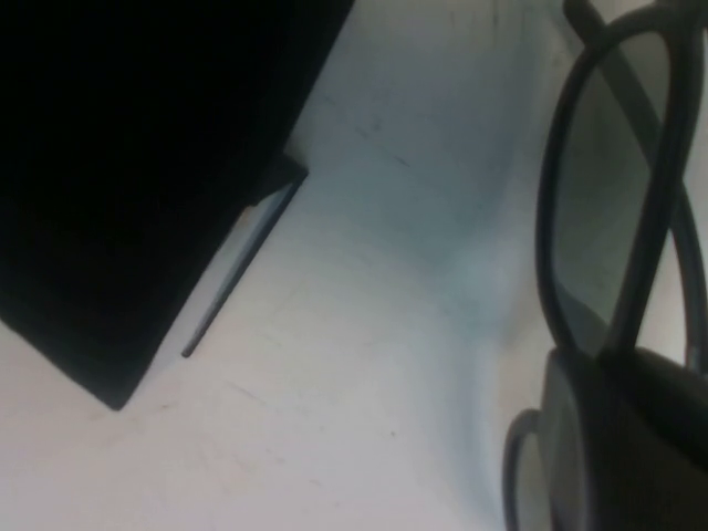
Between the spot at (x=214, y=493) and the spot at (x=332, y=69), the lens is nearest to the spot at (x=332, y=69).
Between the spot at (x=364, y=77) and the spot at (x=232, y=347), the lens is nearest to the spot at (x=364, y=77).
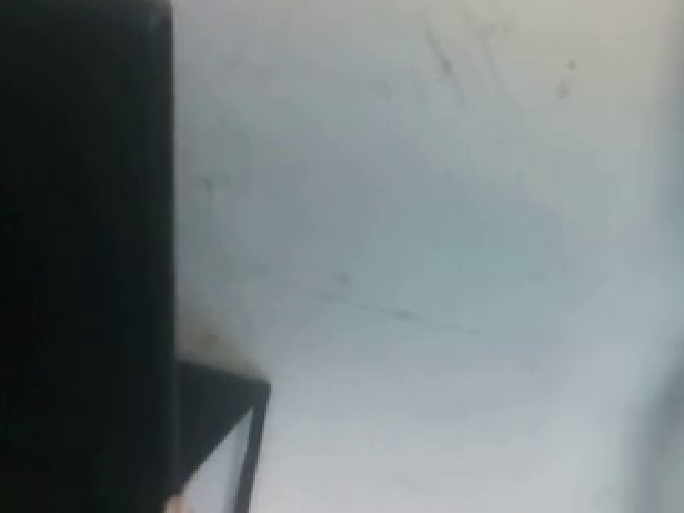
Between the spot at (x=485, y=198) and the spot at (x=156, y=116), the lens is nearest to the spot at (x=156, y=116).
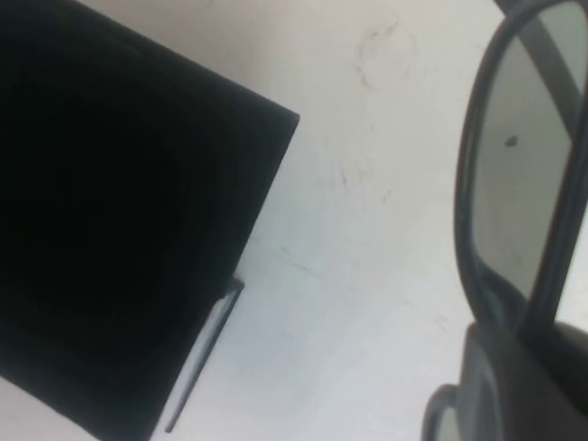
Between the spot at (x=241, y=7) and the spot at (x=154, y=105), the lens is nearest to the spot at (x=154, y=105).
